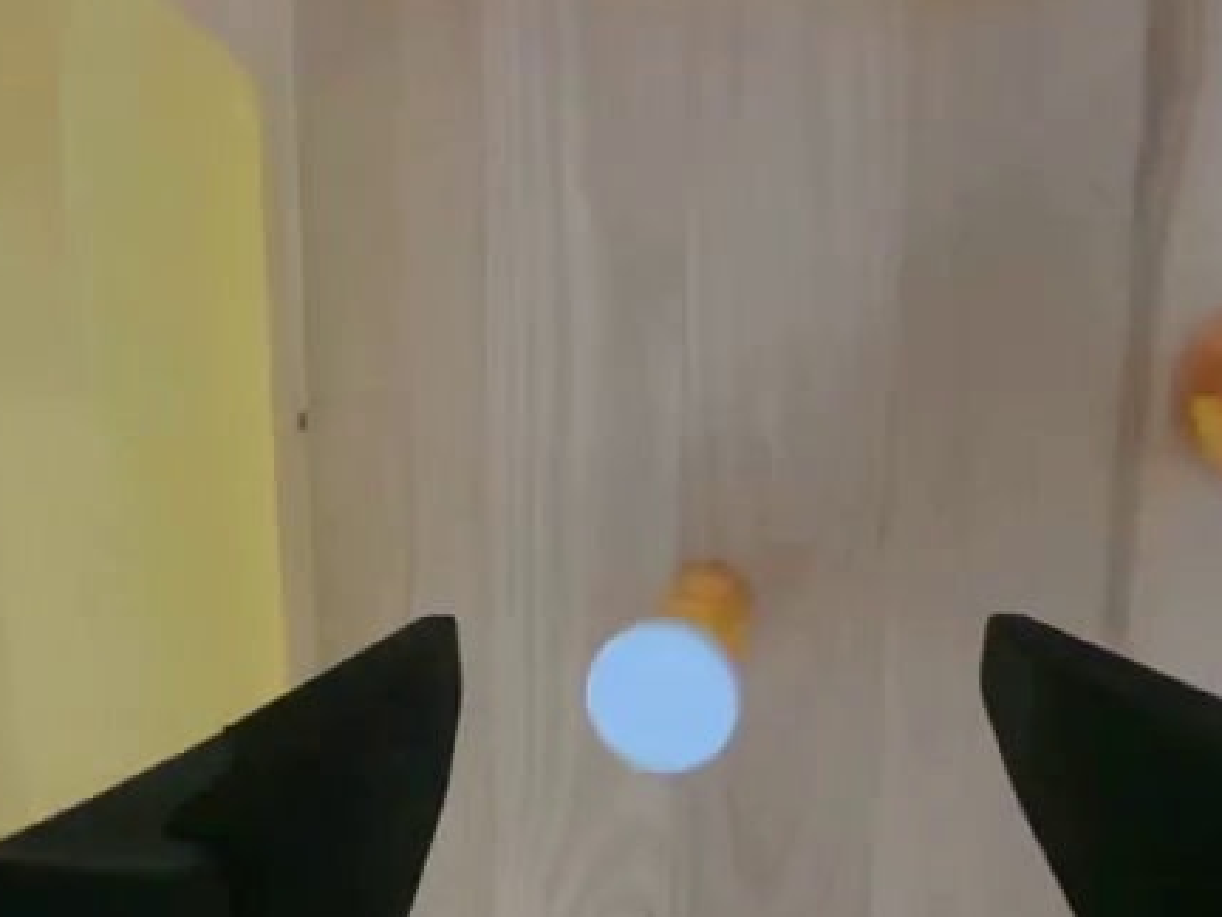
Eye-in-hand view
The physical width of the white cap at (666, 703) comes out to 1 in.
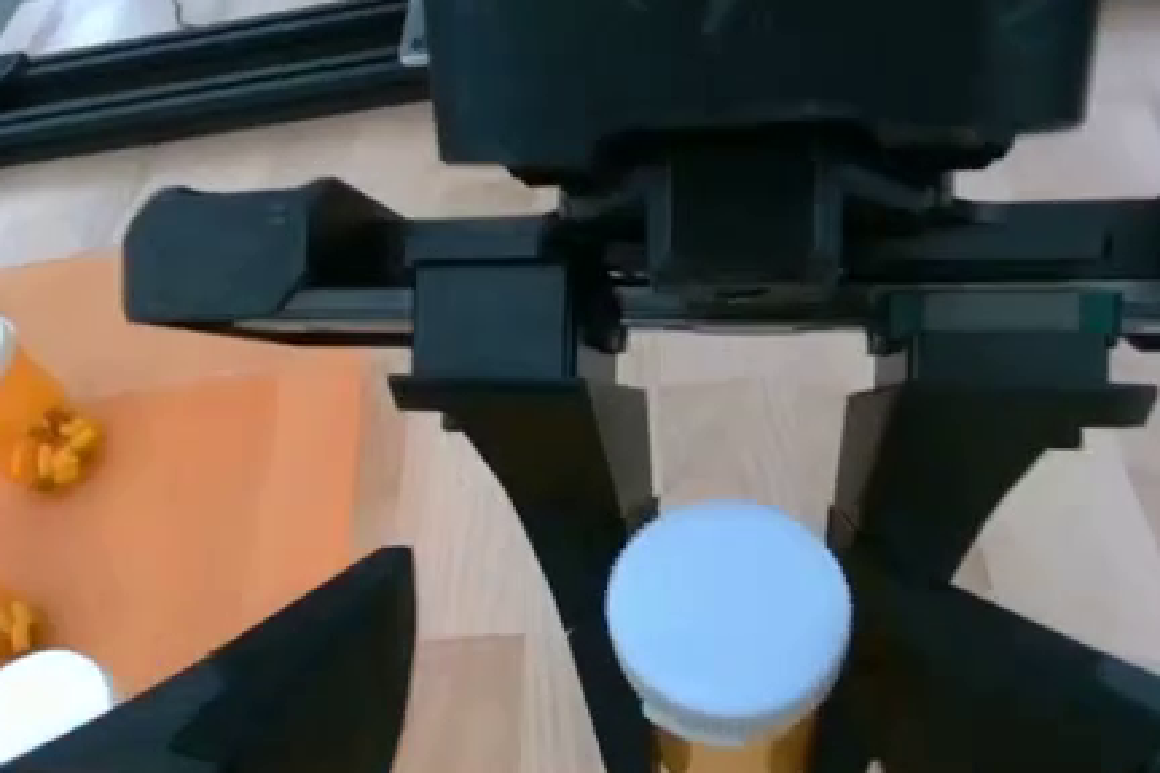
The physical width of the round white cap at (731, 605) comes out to 1 in.
